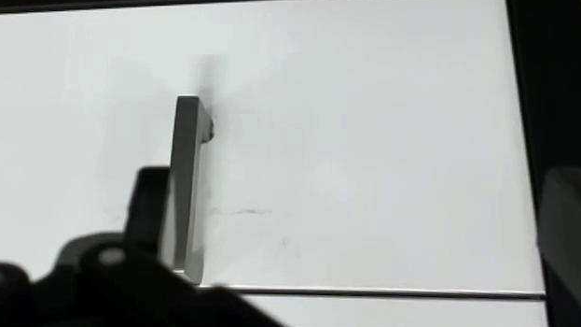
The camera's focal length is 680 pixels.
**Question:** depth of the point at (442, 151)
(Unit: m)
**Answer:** About 0.346 m.

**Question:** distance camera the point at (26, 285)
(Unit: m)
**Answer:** About 0.106 m.

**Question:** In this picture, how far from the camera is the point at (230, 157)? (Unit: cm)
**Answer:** About 35.6 cm.

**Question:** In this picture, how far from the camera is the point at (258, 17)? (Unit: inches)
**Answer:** About 15.1 in.

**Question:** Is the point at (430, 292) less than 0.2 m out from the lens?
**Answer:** No.

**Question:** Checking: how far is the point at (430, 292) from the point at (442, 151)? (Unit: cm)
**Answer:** About 7.0 cm.

